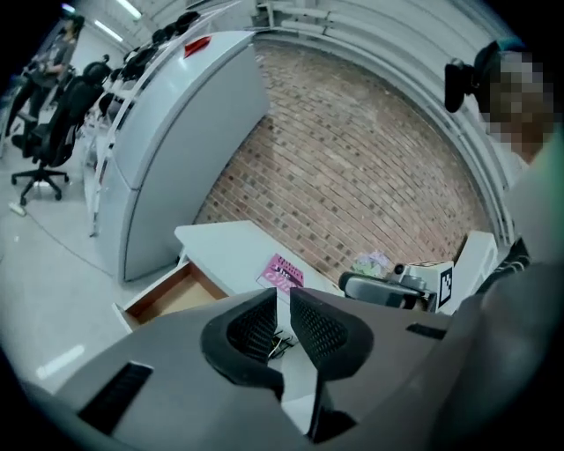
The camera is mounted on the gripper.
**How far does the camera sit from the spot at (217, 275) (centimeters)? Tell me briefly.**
The range from the camera to the spot at (217, 275) is 32.8 cm.

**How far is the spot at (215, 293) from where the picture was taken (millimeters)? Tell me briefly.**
The camera is separated from the spot at (215, 293) by 461 mm.

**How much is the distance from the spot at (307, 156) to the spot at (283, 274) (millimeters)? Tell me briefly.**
The distance from the spot at (307, 156) to the spot at (283, 274) is 816 mm.

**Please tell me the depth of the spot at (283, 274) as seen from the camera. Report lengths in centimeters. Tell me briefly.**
Looking through the camera, the spot at (283, 274) is about 49.7 cm away.

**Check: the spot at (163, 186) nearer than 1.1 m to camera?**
yes

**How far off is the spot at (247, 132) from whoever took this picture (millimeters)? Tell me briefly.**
Relative to the camera, the spot at (247, 132) sits at a depth of 853 mm.

